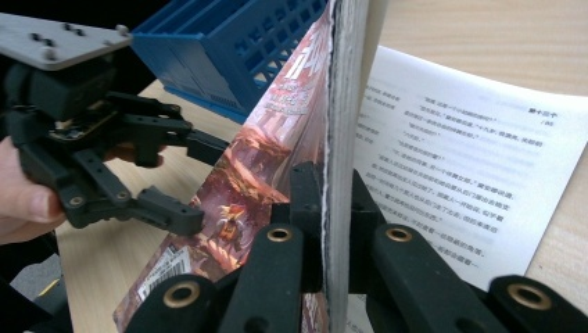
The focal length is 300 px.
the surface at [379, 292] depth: 7.1 centimeters
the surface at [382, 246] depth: 6.7 centimeters
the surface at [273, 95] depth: 21.9 centimeters
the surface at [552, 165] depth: 15.6 centimeters
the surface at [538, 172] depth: 15.7 centimeters
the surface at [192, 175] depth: 28.9 centimeters
